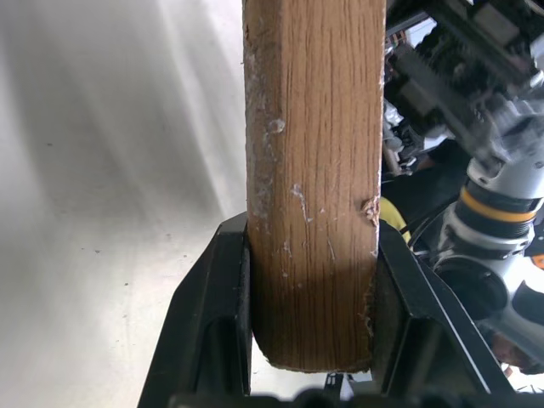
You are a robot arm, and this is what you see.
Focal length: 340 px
**Question:** In this picture, how far from the camera is pixel (385, 303)? Measure in centimetres. Tell me briefly.
**Answer:** Maybe 6.5 centimeters.

**Question:** If I'm looking through this camera, how far away is pixel (75, 181)? Measure in centimetres. Tell me briefly.
**Answer:** The depth is 13.1 centimeters.

**Question:** Tell me the distance from the camera to pixel (116, 25). Measure in centimetres. Tell me briefly.
**Answer:** Its depth is about 17.7 centimeters.

**Question:** Relative to the camera, is pixel (40, 29) farther off than pixel (203, 46)?
**Answer:** nope

**Question:** I need to know which is nearer the camera, pixel (456, 302) or pixel (99, 266). Tell me briefly.
**Answer:** Pretty sure it's pixel (456, 302).

**Question:** Give me the direct distance from pixel (116, 25) to pixel (40, 29). Measure in centimetres. Tell me briefly.
**Answer:** About 4.9 centimeters apart.

